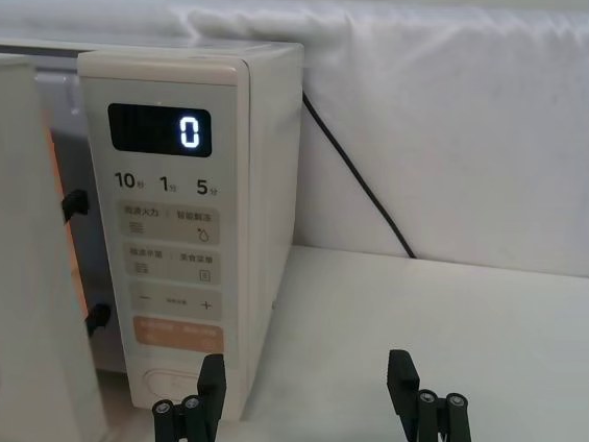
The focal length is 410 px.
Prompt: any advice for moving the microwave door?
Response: swing it gently on its hinge

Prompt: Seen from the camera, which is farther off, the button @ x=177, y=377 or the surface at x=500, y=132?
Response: surface at x=500, y=132

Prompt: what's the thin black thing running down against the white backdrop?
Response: a black cord

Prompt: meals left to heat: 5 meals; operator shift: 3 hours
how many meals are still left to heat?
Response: there are 5 meals left to heat.

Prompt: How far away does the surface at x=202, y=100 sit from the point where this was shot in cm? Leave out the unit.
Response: 19.5

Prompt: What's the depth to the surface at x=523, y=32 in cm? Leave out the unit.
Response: 42.3

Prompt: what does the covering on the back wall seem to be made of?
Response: it looks like a shiny, satiny white fabric.

